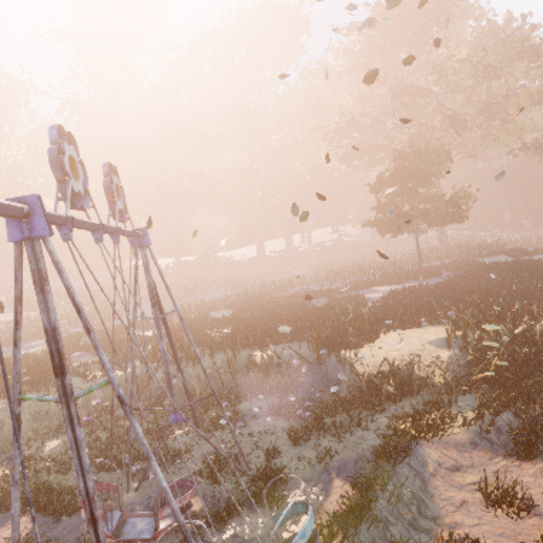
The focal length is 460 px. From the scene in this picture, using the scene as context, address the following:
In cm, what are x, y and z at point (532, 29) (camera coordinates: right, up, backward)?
(2076, 1930, -3961)

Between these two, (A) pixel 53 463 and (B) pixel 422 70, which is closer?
(A) pixel 53 463

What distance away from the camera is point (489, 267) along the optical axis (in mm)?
31246

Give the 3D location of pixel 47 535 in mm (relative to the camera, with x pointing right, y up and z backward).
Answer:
(-4886, -5758, -9269)

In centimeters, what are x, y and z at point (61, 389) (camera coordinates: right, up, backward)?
(-219, -124, -454)

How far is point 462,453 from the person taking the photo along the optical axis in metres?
10.4

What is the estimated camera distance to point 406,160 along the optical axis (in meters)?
33.0

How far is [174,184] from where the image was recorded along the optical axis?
181 feet

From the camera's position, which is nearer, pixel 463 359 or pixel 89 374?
pixel 463 359

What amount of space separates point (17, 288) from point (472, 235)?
2621 inches

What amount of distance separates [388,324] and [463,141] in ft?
127

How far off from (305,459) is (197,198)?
4955cm

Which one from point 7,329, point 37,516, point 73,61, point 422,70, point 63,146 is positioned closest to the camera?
point 63,146

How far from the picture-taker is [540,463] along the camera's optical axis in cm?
966

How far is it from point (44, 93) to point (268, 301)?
40706 mm

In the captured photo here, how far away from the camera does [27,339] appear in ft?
121

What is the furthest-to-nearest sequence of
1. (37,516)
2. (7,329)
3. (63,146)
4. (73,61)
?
(73,61)
(7,329)
(37,516)
(63,146)

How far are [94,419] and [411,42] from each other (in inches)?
1704

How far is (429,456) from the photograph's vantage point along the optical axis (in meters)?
10.0

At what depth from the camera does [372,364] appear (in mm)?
15034

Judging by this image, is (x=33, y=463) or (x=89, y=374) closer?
(x=33, y=463)

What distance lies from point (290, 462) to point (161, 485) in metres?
7.01

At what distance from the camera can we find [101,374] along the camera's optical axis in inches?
766
